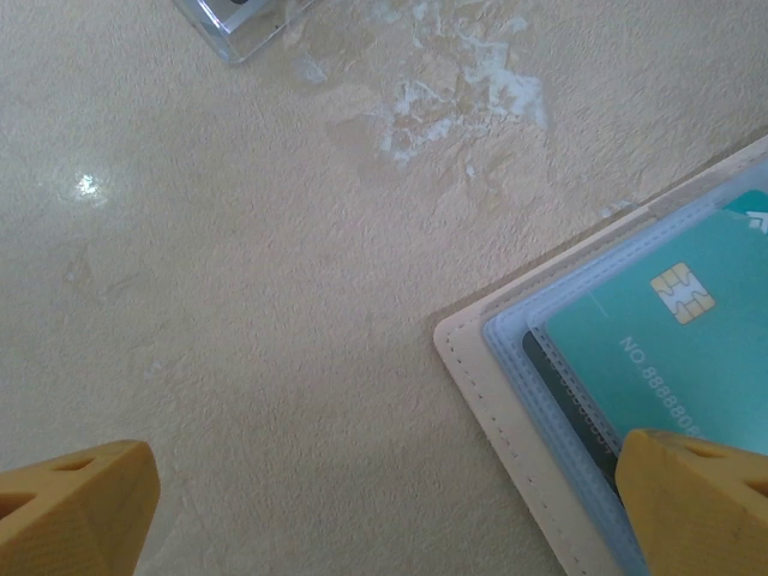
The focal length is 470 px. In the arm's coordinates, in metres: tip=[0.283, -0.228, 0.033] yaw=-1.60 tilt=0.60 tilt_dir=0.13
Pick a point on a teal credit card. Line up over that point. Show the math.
Teal credit card: pixel (665, 342)
Going straight down, the gripper lands at: (391, 438)
Error right in the picture ≈ 0.057 m
Error up in the picture ≈ 0.023 m
Picture right, in the arm's axes = (cos(yaw), sin(yaw)) = (cos(-1.60), sin(-1.60)) = (-0.029, -1.000)
Picture up, in the arm's axes = (-sin(yaw), cos(yaw)) = (1.000, -0.029)
Move = error right * picture right + error up * picture up = 0.057 * (-0.029, -1.000) + 0.023 * (1.000, -0.029) = (0.021, -0.058) m
Goal = tip + move = (0.283, -0.228) + (0.021, -0.058) = (0.304, -0.286) m
Length of the move = sqrt(0.021^2 + (-0.058)^2) = 0.062 m
Lined up already (within 0.02 m)? 0.062 >= 0.02, so no
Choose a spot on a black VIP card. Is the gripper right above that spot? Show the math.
Black VIP card: pixel (588, 432)
Going straight down, the gripper lands at: (391, 438)
Error right in the picture ≈ 0.043 m
Error up in the picture ≈ 0.003 m
Picture right, in the arm's axes = (cos(yaw), sin(yaw)) = (cos(-1.60), sin(-1.60)) = (-0.029, -1.000)
Picture up, in the arm's axes = (-sin(yaw), cos(yaw)) = (1.000, -0.029)
Move = error right * picture right + error up * picture up = 0.043 * (-0.029, -1.000) + 0.003 * (1.000, -0.029) = (0.002, -0.043) m
Goal = tip + move = (0.283, -0.228) + (0.002, -0.043) = (0.285, -0.271) m
Length of the move = sqrt(0.002^2 + (-0.043)^2) = 0.043 m
Lined up (within 0.02 m)? 0.043 >= 0.02, so no
